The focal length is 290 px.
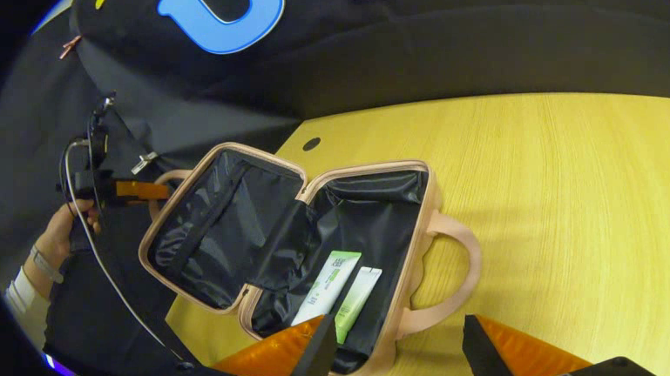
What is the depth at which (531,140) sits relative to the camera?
14.66 inches

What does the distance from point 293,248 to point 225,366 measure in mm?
322

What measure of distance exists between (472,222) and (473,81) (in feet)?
1.105

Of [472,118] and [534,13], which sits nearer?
[534,13]

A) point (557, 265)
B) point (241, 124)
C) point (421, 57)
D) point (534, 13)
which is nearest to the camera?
point (557, 265)

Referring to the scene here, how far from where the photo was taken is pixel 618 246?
190 millimetres

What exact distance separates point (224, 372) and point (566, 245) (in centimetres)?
35.9

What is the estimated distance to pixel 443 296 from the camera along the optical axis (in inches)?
11.70

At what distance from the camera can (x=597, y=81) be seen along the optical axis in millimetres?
308

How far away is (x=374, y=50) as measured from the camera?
47.6 centimetres

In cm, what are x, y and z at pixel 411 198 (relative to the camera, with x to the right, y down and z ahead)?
(10.9, 1.6, 38.4)

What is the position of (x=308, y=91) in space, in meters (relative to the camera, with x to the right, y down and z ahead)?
(-0.072, -0.265, 0.643)

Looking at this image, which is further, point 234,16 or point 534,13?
point 234,16

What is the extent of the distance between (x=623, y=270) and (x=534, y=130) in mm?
309

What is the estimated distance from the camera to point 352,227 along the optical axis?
1.420 ft

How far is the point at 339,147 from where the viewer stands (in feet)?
2.178

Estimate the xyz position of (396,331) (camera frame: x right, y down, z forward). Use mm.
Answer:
(58, 171, 251)

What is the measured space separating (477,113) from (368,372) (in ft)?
1.756

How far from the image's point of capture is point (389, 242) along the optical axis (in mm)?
365

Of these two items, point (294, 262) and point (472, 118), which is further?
point (472, 118)

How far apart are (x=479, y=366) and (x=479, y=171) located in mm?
369

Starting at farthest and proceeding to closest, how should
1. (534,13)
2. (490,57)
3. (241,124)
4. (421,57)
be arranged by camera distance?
(241,124), (421,57), (490,57), (534,13)

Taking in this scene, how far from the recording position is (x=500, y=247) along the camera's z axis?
0.293 meters
